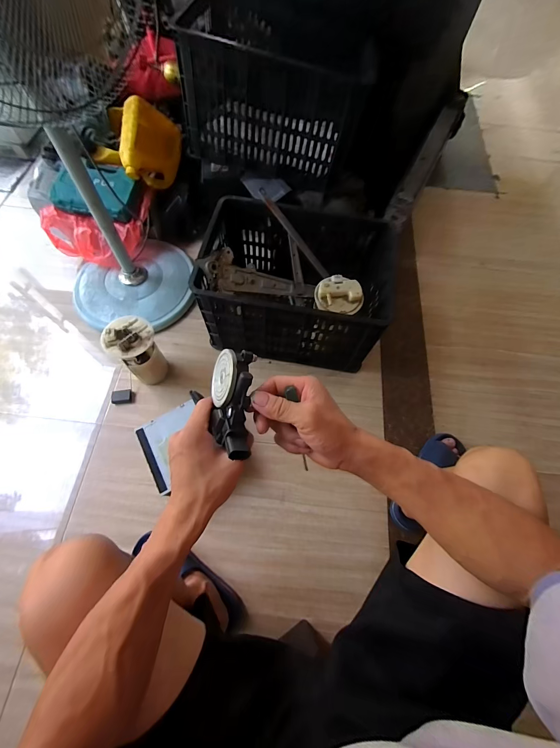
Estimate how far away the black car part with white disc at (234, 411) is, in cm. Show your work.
Opposite edges: (234, 351), (229, 458)
True size: about 11.6 cm
Apparent size = sqrt((234 - 229)^2 + (458 - 351)^2) = 107 px
Focal length: about 300 px
Depth = focal length * true size / apparent size = 300 * 11.6 / 107 = 32.5 cm
